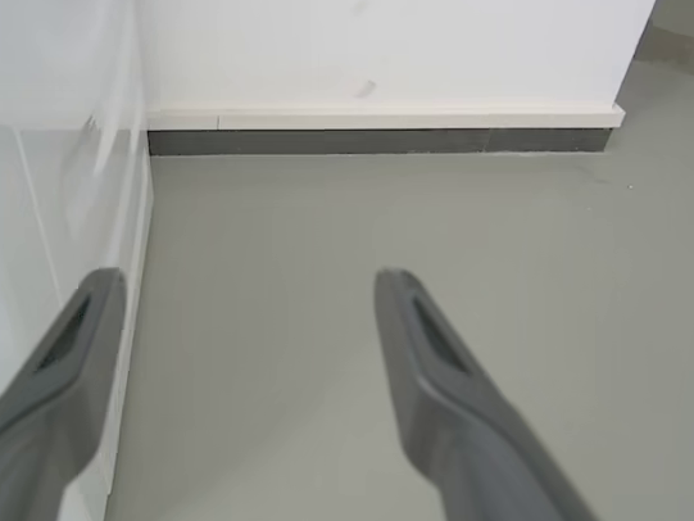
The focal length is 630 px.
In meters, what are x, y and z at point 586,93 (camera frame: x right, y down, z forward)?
(0.332, -0.237, 0.957)

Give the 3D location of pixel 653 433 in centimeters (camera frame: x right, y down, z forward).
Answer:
(29.2, 16.7, 67.0)

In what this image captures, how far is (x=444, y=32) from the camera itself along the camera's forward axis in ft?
2.83

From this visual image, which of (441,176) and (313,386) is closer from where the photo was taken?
(313,386)

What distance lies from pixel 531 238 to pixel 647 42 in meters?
0.66

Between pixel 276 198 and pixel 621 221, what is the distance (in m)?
0.46

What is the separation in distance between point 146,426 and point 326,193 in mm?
432

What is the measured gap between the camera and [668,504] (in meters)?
0.61

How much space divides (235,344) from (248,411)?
8.7cm

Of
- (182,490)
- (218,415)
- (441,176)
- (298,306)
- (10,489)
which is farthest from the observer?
(441,176)

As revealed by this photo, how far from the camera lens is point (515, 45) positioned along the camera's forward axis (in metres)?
0.89

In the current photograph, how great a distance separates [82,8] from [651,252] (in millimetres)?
742

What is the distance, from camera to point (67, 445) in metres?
0.08

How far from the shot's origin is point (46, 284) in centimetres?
33.6

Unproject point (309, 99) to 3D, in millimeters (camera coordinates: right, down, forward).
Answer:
(-55, -229, 899)

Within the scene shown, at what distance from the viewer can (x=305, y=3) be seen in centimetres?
80.7

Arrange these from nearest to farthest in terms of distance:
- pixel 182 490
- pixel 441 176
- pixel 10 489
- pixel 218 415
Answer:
1. pixel 10 489
2. pixel 182 490
3. pixel 218 415
4. pixel 441 176

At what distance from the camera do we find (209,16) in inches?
31.48

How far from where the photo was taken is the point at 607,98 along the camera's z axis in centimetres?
96.7

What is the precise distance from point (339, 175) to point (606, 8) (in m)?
0.40

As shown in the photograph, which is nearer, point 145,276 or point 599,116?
point 145,276

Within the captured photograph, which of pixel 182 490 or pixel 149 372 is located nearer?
pixel 182 490

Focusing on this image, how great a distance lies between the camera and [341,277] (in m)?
0.78
